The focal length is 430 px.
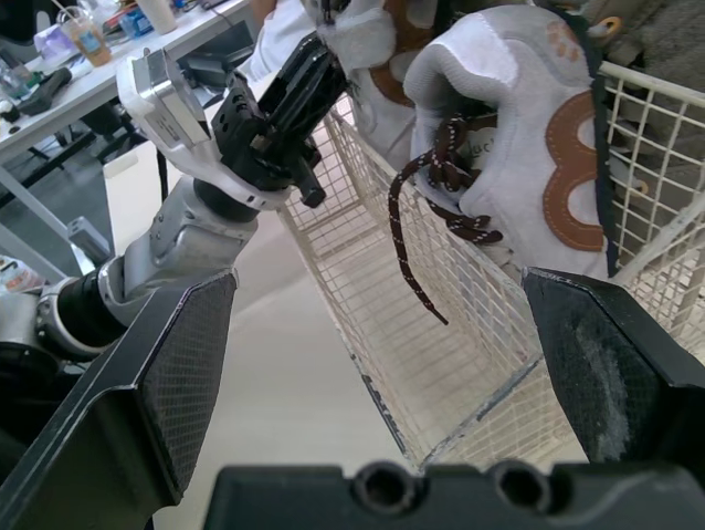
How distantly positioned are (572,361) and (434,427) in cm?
22.1

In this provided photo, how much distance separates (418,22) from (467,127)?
7.3 centimetres

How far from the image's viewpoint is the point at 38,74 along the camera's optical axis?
3.892ft

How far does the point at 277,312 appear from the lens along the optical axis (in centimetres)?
38.6

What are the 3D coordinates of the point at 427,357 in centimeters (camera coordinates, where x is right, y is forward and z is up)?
(5.4, 31.7, -6.8)

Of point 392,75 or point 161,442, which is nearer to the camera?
point 161,442

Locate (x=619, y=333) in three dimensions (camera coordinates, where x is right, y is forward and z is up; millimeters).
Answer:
(42, 67, -11)

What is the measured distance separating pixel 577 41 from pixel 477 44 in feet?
0.104

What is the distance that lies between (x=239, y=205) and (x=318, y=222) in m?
0.168

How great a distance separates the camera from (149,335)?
0.068 meters

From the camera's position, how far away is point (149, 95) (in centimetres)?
20.0

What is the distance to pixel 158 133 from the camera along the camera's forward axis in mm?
213

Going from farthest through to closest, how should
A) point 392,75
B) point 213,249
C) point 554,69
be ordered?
1. point 213,249
2. point 392,75
3. point 554,69

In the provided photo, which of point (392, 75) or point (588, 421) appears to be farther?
point (392, 75)

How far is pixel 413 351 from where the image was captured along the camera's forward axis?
1.062 feet

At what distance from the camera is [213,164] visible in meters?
0.245

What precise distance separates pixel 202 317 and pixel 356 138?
7.28 inches

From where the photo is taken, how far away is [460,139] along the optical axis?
5.45 inches

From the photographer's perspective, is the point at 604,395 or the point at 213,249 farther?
the point at 213,249

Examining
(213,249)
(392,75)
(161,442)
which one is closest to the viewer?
(161,442)

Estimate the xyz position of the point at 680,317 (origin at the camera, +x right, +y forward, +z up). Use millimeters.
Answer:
(134, 175, -21)

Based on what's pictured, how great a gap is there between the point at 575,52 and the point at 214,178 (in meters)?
0.191

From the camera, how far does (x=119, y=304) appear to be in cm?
30.4
